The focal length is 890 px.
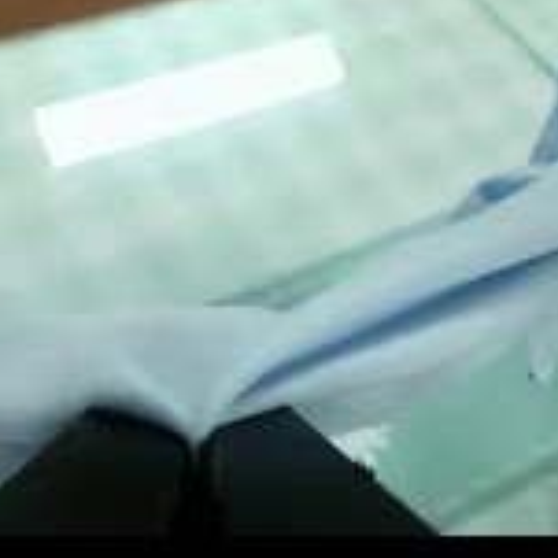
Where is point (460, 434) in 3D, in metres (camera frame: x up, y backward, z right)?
(-0.130, -0.768, 0.151)

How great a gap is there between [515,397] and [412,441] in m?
0.11

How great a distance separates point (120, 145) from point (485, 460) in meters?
0.43

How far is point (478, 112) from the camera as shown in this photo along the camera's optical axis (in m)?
0.98

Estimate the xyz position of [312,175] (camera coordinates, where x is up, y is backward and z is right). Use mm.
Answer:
(102, -874, 33)

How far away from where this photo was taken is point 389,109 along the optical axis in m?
0.95

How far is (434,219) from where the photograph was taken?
0.88 m

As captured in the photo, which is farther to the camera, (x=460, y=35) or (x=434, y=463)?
(x=460, y=35)

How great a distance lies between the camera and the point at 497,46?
1.05 m

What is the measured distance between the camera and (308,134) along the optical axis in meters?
0.90

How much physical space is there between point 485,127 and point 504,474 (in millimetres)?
390

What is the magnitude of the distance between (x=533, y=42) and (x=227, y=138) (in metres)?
0.43

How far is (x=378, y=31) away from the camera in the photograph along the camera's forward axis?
1014 millimetres

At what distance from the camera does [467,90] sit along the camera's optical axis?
1.00 meters

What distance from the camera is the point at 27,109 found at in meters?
0.83

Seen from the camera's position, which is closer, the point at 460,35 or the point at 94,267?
the point at 94,267

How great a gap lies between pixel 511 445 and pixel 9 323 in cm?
43.2

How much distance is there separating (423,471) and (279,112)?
1.264 feet

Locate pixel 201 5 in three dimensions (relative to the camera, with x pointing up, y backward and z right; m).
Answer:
(0.303, -0.968, -0.085)

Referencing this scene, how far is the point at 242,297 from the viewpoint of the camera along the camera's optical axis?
78.0 cm
